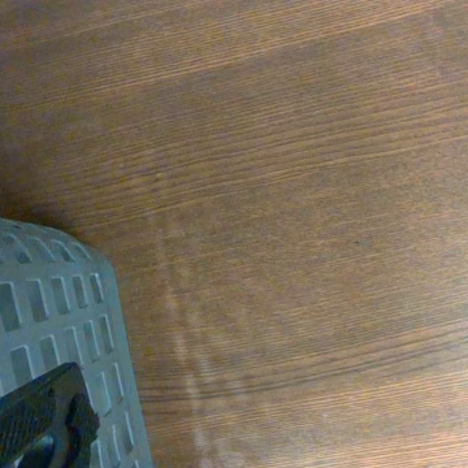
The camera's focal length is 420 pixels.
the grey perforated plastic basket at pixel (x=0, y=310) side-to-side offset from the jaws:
left by 5.9in
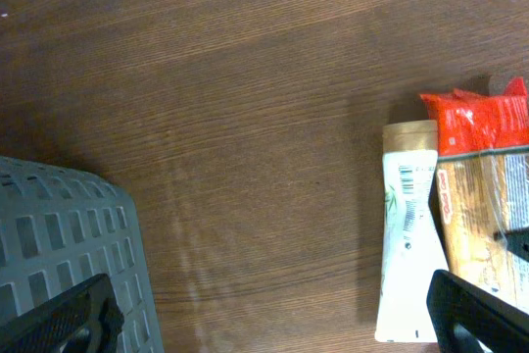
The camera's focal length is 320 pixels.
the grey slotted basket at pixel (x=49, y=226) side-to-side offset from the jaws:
left by 6.0in
